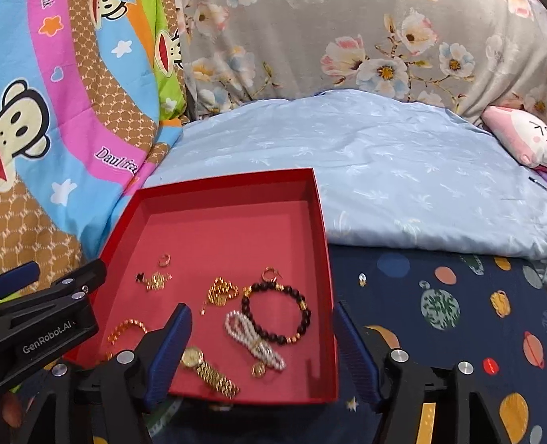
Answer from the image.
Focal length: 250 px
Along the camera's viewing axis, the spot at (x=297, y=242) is 10.6 inches out.
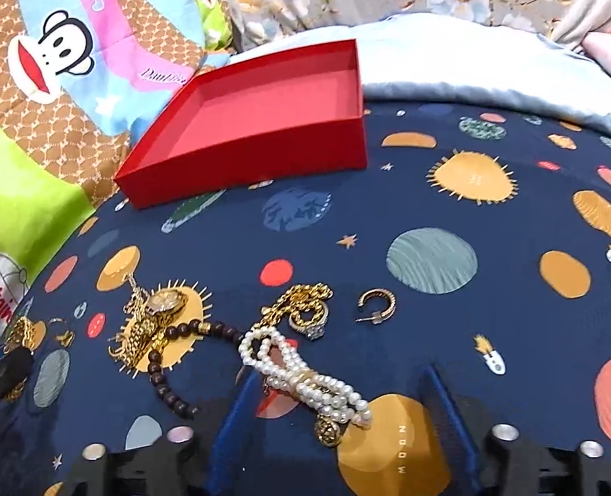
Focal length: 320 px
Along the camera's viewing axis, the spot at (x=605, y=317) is 4.2 inches out.
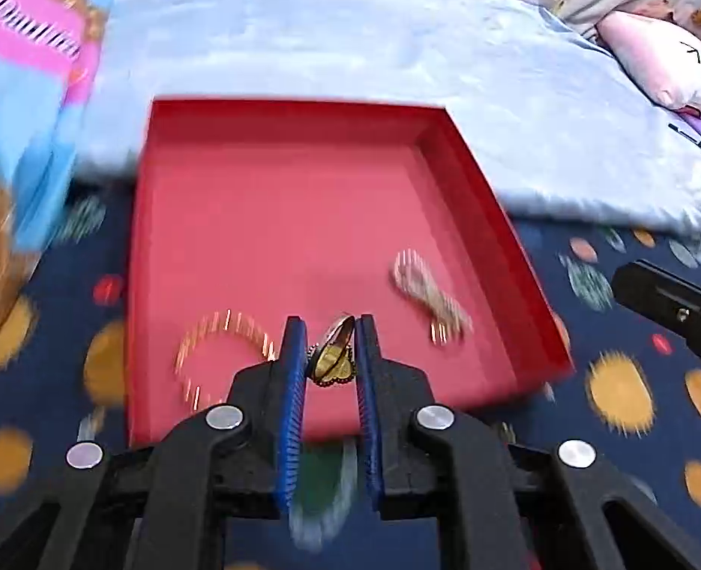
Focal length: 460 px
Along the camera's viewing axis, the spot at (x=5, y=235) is 9.6 inches out.
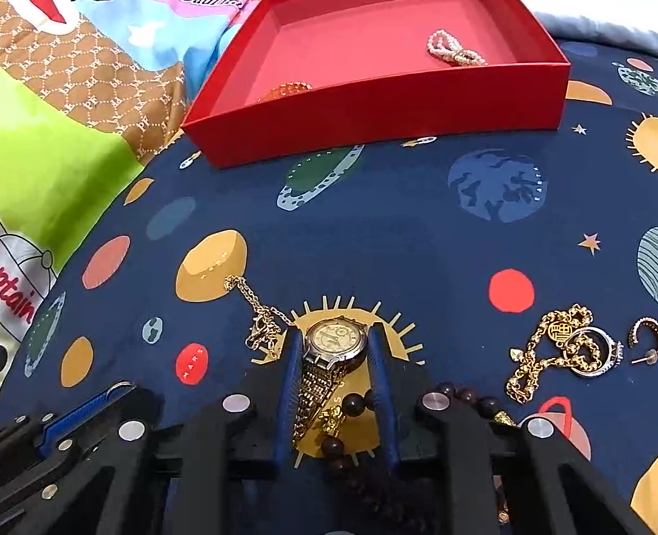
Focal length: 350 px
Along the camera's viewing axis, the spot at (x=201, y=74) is 13.8 inches out.
